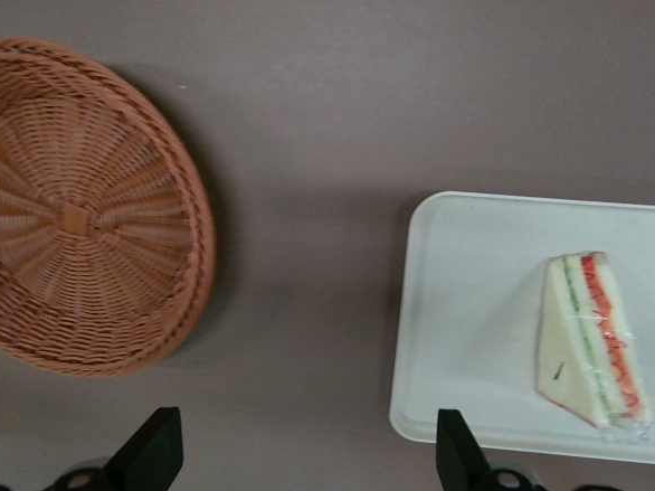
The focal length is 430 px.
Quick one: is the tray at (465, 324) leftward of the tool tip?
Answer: no
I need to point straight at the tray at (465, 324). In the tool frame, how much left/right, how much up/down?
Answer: Move 13.1 cm right and 4.0 cm down.
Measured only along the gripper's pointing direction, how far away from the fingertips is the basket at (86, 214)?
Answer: I'd say 25.7 cm.
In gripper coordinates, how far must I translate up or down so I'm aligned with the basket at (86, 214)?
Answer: It's 6.7 cm up.
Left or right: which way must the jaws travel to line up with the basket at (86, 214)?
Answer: That's left.
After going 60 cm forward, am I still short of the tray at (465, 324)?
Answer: no
